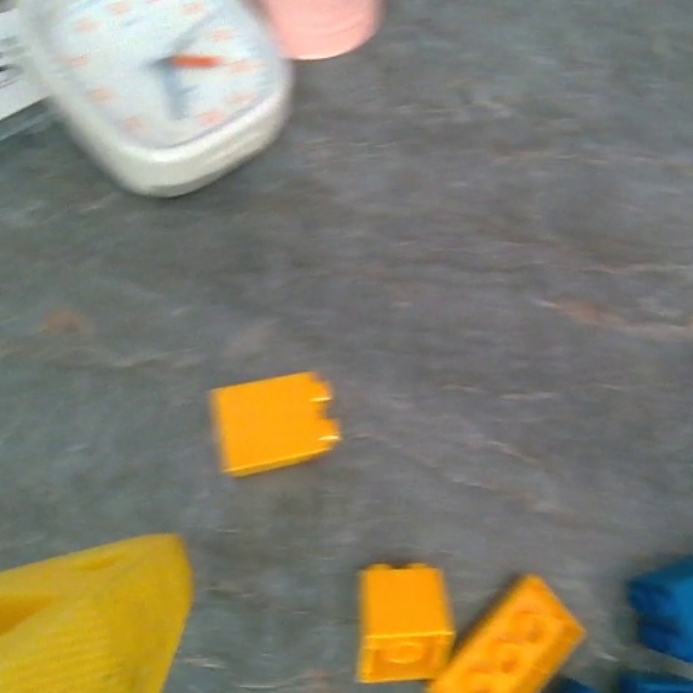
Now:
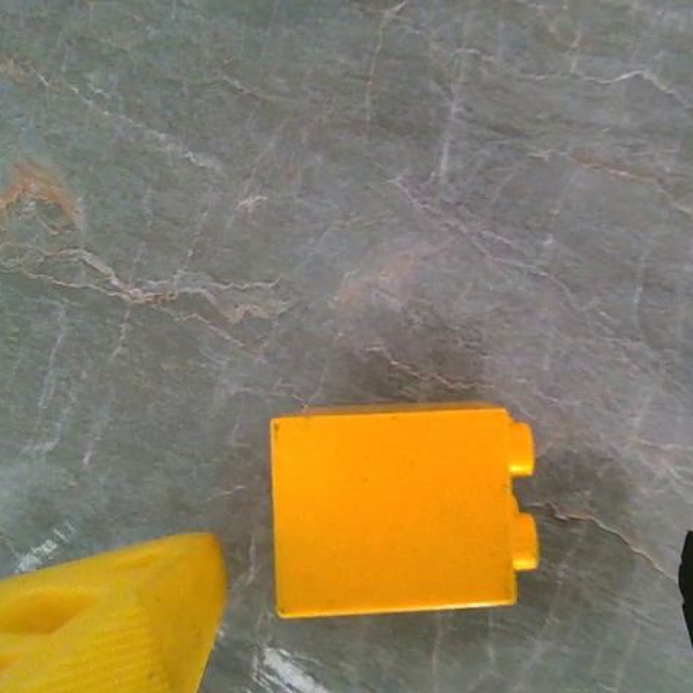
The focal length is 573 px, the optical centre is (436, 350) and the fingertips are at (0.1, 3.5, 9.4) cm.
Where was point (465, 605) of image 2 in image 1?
[303, 454]
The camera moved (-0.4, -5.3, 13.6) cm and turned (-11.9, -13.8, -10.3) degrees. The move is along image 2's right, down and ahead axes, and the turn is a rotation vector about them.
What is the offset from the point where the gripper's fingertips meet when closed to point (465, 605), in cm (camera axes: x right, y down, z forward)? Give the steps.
In image 1: (303, 454)
Lens distortion: small
Without the rotation = (303, 454) rotated by (11.9, 13.8, 10.3) degrees = (439, 321)
Disparity in y = 321 - 605 = -284 px
Pixels from centre = 321 - 350 = -29 px
Depth = (focal length · move down - pixels from centre · move ahead) / disparity = (573 · (-5.3) - (-29) · 13.6) / (-284) = (-3036.9 - (-394.4)) / (-284) = -2642.5 / (-284) = 9.3 cm
Right of the camera = (x - centre x) · depth / focal length = (465 - 436) · 9.3 / 573 = 0.5 cm
Down from the camera = (y - centre y) · depth / focal length = (605 - 350) · 9.3 / 573 = 4.1 cm
From the fingertips = (right, down, depth) - fingertips = (0.5, 4.1, 9.3) - (0.1, 3.5, 9.4) = (0.4, 0.6, -0.1) cm
Between the fingers? yes
